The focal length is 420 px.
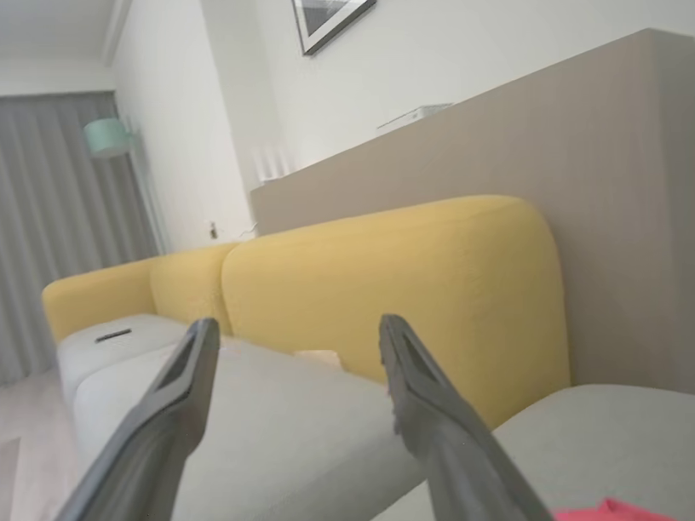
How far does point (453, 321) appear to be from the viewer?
0.75m

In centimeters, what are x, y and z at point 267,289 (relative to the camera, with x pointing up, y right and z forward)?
(-8.9, -24.9, 128.0)

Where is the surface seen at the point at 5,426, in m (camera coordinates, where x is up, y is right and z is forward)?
(-0.869, -1.799, 1.894)

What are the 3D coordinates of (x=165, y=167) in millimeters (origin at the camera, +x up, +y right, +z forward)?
(639, -1233, 2747)

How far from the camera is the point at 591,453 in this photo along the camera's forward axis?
1.599 ft

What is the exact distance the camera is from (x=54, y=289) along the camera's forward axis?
2.36 m

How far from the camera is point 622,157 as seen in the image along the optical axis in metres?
0.79

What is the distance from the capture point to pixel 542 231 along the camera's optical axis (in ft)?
2.79

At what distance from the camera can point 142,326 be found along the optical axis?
1.91 m

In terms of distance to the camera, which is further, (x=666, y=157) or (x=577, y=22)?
(x=577, y=22)

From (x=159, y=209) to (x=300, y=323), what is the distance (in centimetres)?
245.0

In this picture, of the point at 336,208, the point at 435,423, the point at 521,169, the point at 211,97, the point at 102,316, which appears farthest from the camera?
the point at 102,316

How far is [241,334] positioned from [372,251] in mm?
838

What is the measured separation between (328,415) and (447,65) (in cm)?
111.8

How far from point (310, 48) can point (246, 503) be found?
1710mm

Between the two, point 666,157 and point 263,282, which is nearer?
point 666,157

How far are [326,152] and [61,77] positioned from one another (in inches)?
106.57

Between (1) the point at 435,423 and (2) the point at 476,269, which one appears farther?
(2) the point at 476,269

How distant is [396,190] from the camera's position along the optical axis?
121.8 cm

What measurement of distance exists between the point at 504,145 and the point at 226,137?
1.39m

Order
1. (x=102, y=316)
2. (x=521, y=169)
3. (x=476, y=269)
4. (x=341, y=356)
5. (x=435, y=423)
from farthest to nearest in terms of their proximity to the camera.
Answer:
(x=102, y=316)
(x=341, y=356)
(x=521, y=169)
(x=476, y=269)
(x=435, y=423)

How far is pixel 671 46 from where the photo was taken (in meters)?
0.77

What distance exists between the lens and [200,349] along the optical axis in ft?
0.29
